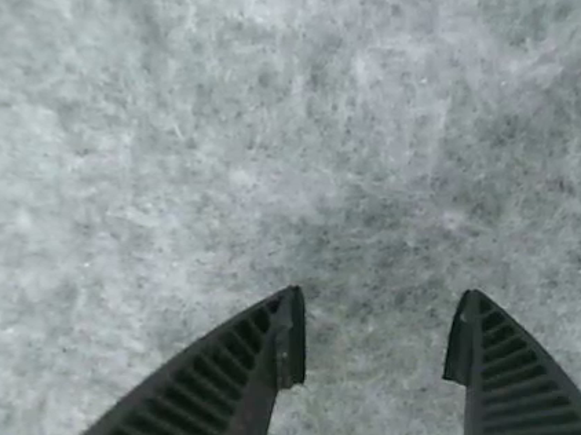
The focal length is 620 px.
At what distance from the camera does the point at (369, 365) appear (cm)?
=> 14.5
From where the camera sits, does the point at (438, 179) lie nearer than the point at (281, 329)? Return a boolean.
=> False
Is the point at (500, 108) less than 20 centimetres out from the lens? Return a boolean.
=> True
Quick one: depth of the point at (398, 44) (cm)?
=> 13.9
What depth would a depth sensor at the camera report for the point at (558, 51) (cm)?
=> 14.1
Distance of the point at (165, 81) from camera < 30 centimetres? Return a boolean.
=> True
